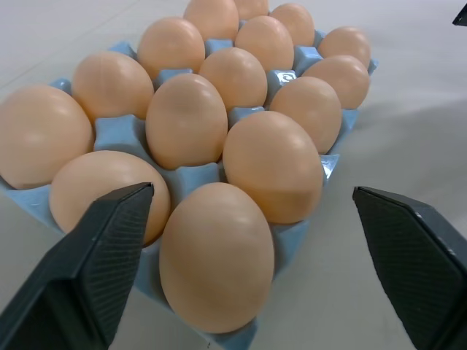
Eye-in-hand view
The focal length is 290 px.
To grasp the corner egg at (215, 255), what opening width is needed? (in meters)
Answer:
About 0.039 meters.
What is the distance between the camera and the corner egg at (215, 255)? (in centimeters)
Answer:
About 8.7 centimeters.
